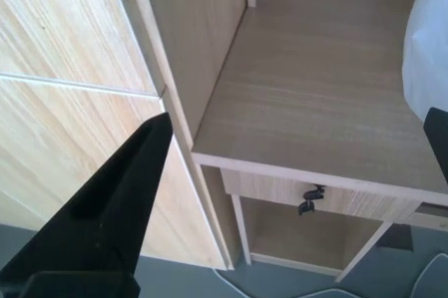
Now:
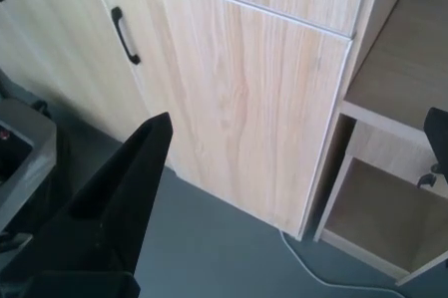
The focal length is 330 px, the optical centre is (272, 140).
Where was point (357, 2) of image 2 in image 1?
[142, 60]
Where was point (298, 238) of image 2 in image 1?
[230, 268]
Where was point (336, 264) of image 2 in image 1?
[275, 281]
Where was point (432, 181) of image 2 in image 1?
[311, 207]
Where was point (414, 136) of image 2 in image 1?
[275, 171]
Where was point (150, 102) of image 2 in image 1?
[2, 186]
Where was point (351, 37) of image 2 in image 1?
[159, 95]
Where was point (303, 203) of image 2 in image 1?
[213, 243]
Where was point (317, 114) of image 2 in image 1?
[174, 168]
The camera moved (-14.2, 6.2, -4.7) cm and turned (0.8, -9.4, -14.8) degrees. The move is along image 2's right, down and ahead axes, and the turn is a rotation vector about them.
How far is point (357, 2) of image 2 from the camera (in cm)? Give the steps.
Match in image 1: (142, 60)
Lens distortion: small
With the camera's turn undone = (142, 60) rotated by (-0.8, 9.4, 14.8) degrees = (224, 46)
Shift in x = 224 - 357 = -133 px
Pixels from centre = 224 - 272 = -48 px
Depth = (focal length * move right - pixels from centre * move ahead) / shift = (330 * (-14.2) - (-48) * (-4.7)) / (-133) = (-4686 - 225.6) / (-133) = -4911.6 / (-133) = 36.9 cm
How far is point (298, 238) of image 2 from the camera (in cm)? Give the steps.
Match in image 1: (230, 268)
Lens distortion: small
With the camera's turn undone = (230, 268) rotated by (-0.8, 9.4, 14.8) degrees = (252, 263)
Shift in x = 252 - 298 = -46 px
Pixels from centre = 252 - 272 = -20 px
Depth = (focal length * move right - pixels from centre * move ahead) / shift = (330 * (-14.2) - (-20) * (-4.7)) / (-46) = (-4686 - 94) / (-46) = -4780 / (-46) = 103.9 cm
